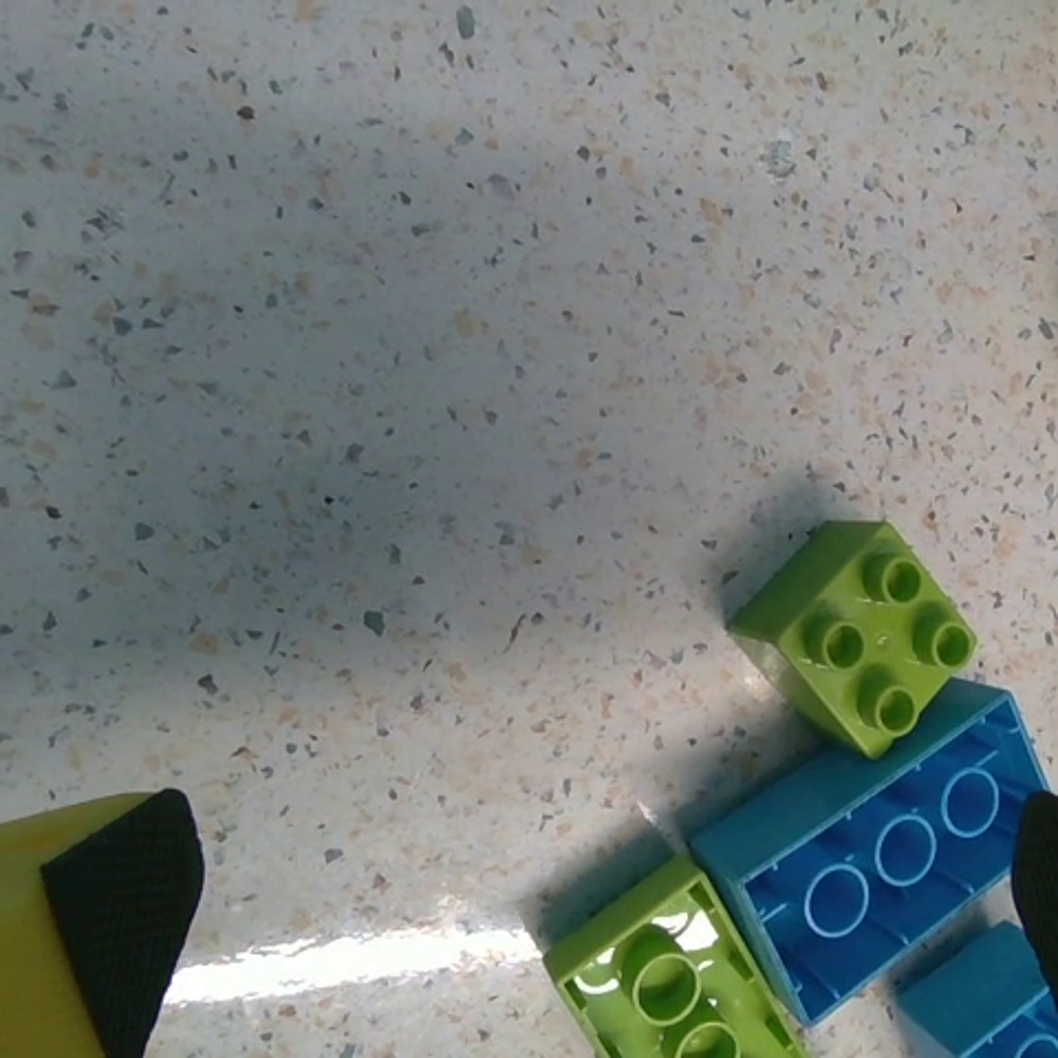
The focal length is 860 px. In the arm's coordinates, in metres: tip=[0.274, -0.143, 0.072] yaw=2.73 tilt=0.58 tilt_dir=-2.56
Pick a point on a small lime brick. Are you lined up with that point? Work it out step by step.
Small lime brick: at (860, 640)
Where the gripper would land: (488, 722)
Offset right in the picture ~ 0.060 m
Offset up in the picture ~ 0.015 m
Picture right, in the arm's axes = (cos(yaw), sin(yaw)) = (cos(2.73), sin(2.73)) = (-0.916, 0.400)
Picture up, in the arm's axes = (-sin(yaw), cos(yaw)) = (-0.400, -0.916)
Move = offset right * picture right + offset up * picture up = 0.060 * (-0.916, 0.400) + 0.015 * (-0.400, -0.916) = (-0.061, 0.010) m
Goal = tip + move = (0.274, -0.143) + (-0.061, 0.010) = (0.213, -0.133) m
Length of the move = sqrt((-0.061)**2 + 0.010**2) = 0.062 m
Lined up (within 0.02 m)? 0.062 >= 0.02, so no
